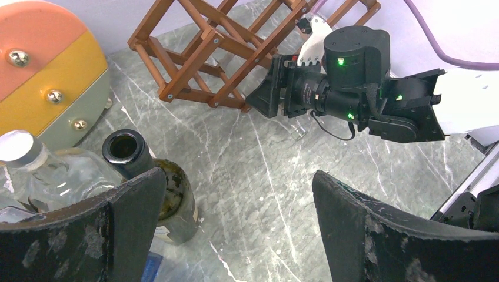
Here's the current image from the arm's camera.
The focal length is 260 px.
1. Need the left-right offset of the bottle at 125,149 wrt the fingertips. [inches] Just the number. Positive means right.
-3.3
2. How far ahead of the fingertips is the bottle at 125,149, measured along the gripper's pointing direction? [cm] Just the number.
3.2
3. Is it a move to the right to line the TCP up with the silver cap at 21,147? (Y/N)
N.
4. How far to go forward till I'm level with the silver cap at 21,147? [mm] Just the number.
60
